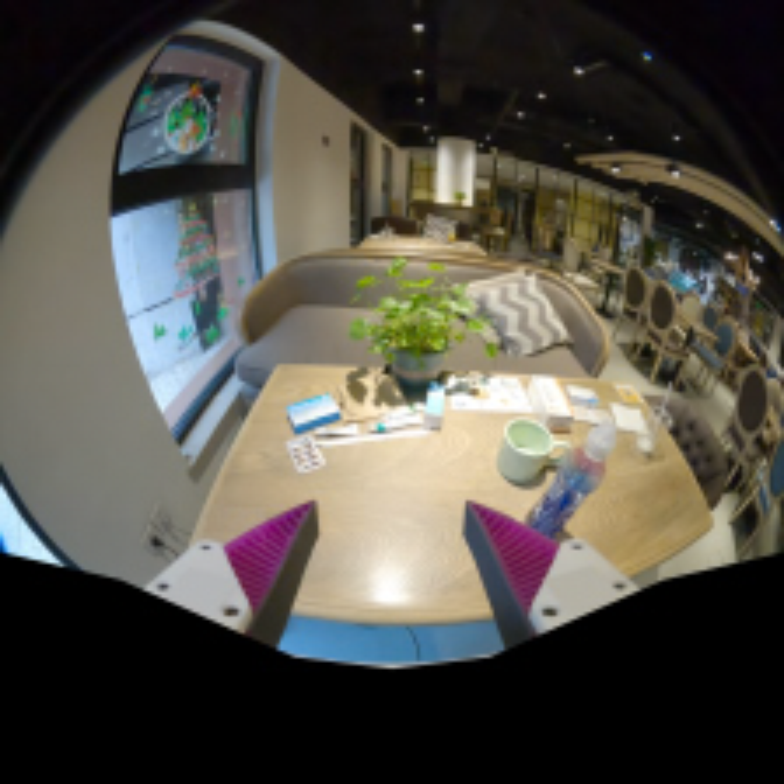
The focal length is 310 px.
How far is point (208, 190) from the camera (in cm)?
103.0
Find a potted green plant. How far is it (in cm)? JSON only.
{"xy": [418, 323], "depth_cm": 64.5}
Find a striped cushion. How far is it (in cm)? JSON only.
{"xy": [523, 316], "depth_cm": 139.6}
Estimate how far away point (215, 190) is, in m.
1.081
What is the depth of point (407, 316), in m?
0.638
